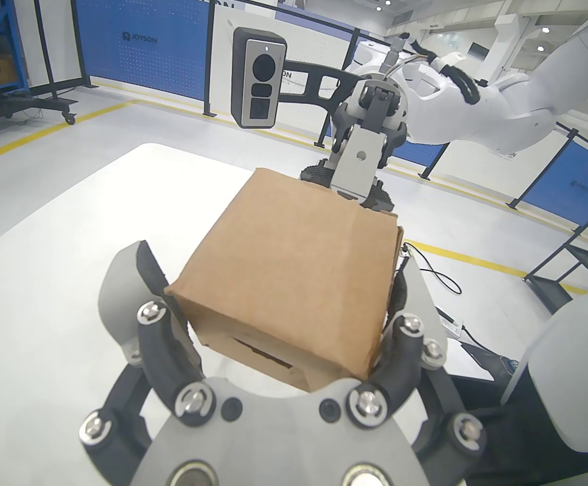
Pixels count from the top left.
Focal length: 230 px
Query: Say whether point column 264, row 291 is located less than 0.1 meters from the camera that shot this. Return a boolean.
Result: true
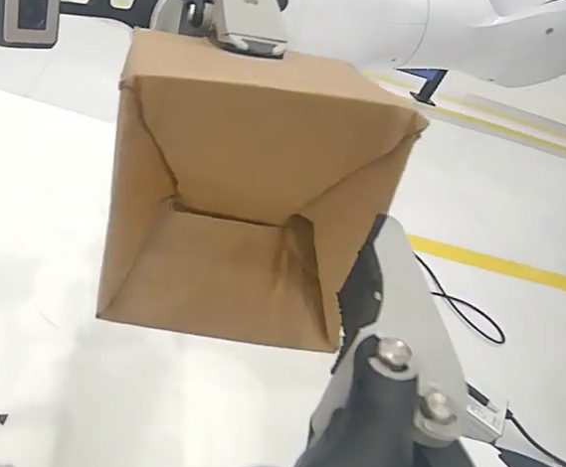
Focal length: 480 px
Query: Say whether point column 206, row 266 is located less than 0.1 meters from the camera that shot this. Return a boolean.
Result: false
